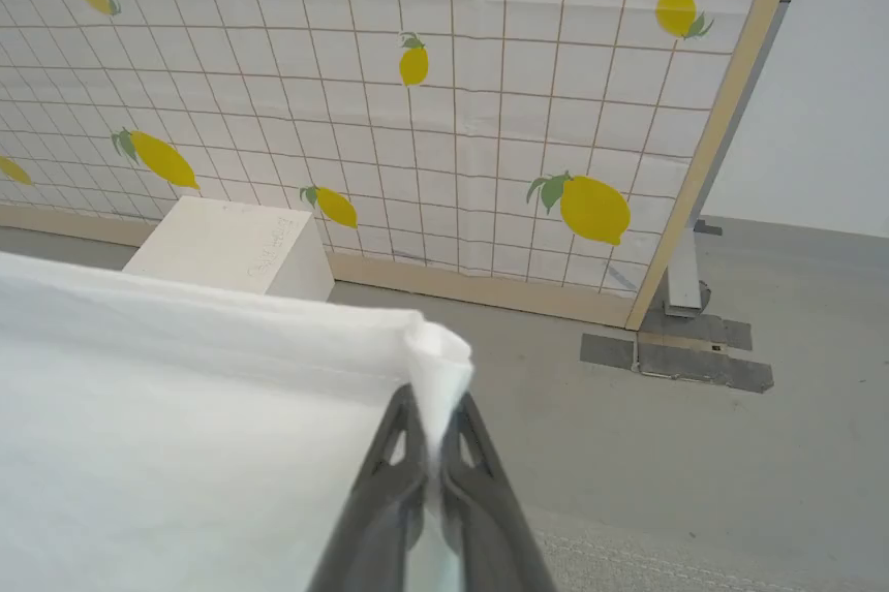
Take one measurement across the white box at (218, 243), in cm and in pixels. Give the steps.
Real size ≈ 25.3 cm
Edge pixels: (149, 235), (325, 257)
Size in the image = √((325 - 149)² + (257 - 235)²) = 177 px
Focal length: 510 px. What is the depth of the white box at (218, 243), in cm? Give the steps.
Distance from the camera = focal length × real size / size in the image = 510 × 25.3 / 177 = 72.9 cm
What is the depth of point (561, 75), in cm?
47.8
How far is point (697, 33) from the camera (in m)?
0.417
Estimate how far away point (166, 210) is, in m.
0.819
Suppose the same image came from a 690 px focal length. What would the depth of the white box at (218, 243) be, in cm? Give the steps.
Distance from the camera = focal length × real size / size in the image = 690 × 25.3 / 177 = 98.6 cm
